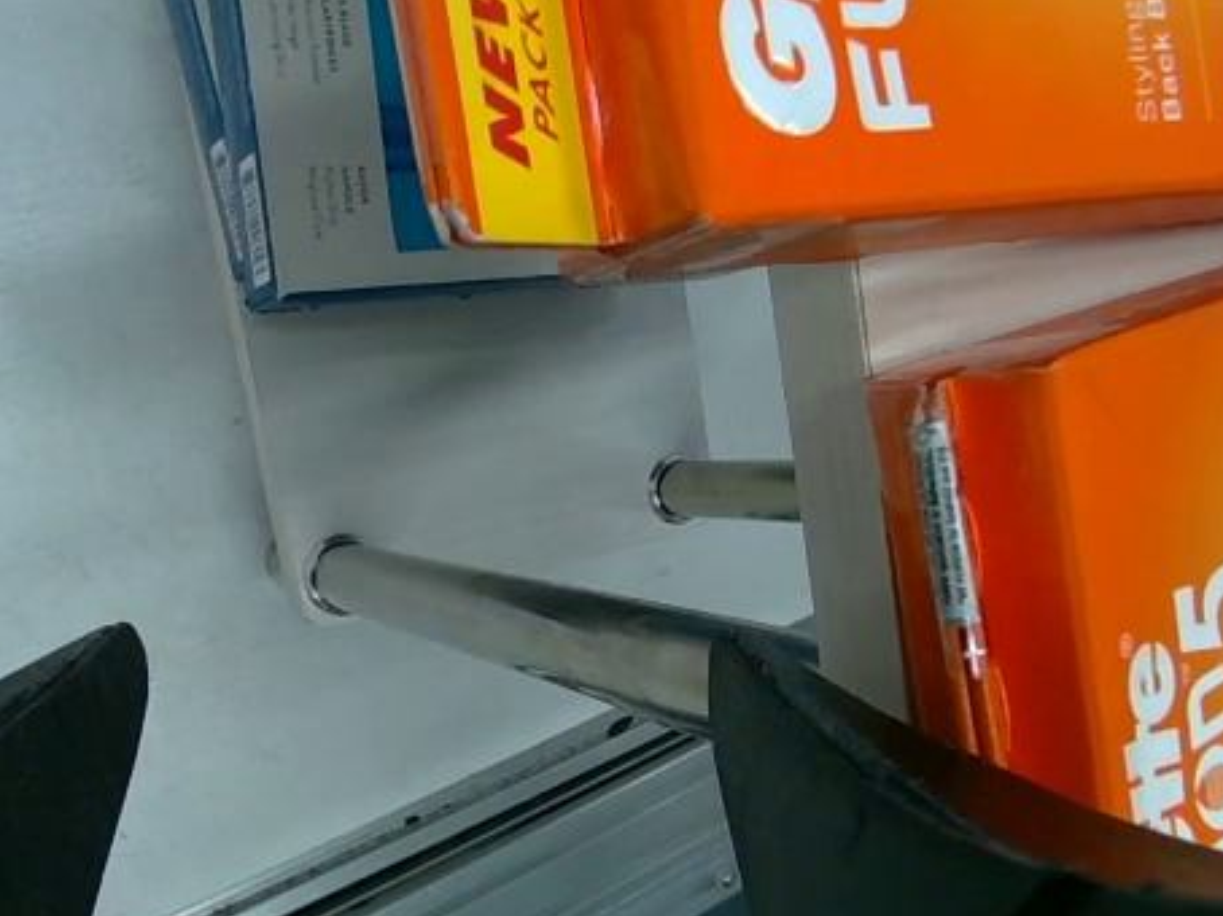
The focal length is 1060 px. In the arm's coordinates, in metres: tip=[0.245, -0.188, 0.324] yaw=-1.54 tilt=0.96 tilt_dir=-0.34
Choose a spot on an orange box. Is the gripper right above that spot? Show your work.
Orange box: pixel (1108, 483)
Spot straight below the gripper: (111, 554)
Offset right in the picture: about 0.049 m
Offset up in the picture: about 0.023 m
Picture right, in the arm's axes = (cos(yaw), sin(yaw)) = (cos(-1.54), sin(-1.54)) = (0.031, -1.000)
Picture up, in the arm's axes = (-sin(yaw), cos(yaw)) = (1.000, 0.031)
Move = offset right * picture right + offset up * picture up = 0.049 * (0.031, -1.000) + 0.023 * (1.000, 0.031) = (0.025, -0.048) m
Goal = tip + move = (0.245, -0.188) + (0.025, -0.048) = (0.270, -0.236) m
Length of the move = sqrt(0.025^2 + (-0.048)^2) = 0.054 m
Lined up (within 0.02 m)? 0.054 >= 0.02, so no
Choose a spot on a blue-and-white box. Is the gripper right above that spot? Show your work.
Blue-and-white box: pixel (329, 208)
Spot straight below the gripper: (111, 554)
Offset right in the picture: about 0.044 m
Offset up in the picture: about 0.111 m
Picture right, in the arm's axes = (cos(yaw), sin(yaw)) = (cos(-1.54), sin(-1.54)) = (0.031, -1.000)
Picture up, in the arm's axes = (-sin(yaw), cos(yaw)) = (1.000, 0.031)
Move = offset right * picture right + offset up * picture up = 0.044 * (0.031, -1.000) + 0.111 * (1.000, 0.031) = (0.112, -0.041) m
Goal = tip + move = (0.245, -0.188) + (0.112, -0.041) = (0.357, -0.229) m
Length of the move = sqrt(0.112^2 + (-0.041)^2) = 0.119 m
Lined up (within 0.02 m)? 0.119 >= 0.02, so no
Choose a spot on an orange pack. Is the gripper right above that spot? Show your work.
Orange pack: pixel (677, 68)
Spot straight below the gripper: (111, 554)
Offset right in the picture: about -0.007 m (measured in the arm's xy plane; from this camera angle, the point appears right of the landing spot)
Offset up in the picture: about 0.056 m
Picture right, in the arm's axes = (cos(yaw), sin(yaw)) = (cos(-1.54), sin(-1.54)) = (0.031, -1.000)
Picture up, in the arm's axes = (-sin(yaw), cos(yaw)) = (1.000, 0.031)
Move = offset right * picture right + offset up * picture up = -0.007 * (0.031, -1.000) + 0.056 * (1.000, 0.031) = (0.056, 0.009) m
Goal = tip + move = (0.245, -0.188) + (0.056, 0.009) = (0.301, -0.179) m
Length of the move = sqrt(0.056^2 + 0.009^2) = 0.057 m
Lined up (within 0.02 m)? 0.057 >= 0.02, so no
